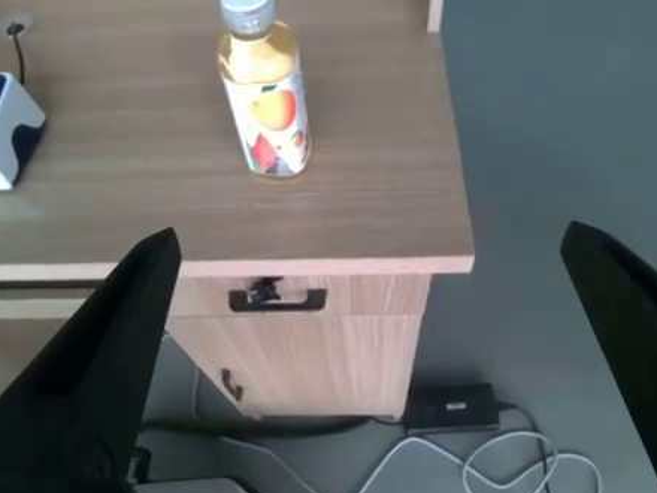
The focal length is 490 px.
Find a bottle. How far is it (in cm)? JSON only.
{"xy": [260, 67], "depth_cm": 37.9}
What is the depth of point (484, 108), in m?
1.589
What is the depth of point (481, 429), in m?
1.044
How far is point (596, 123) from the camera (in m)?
1.539
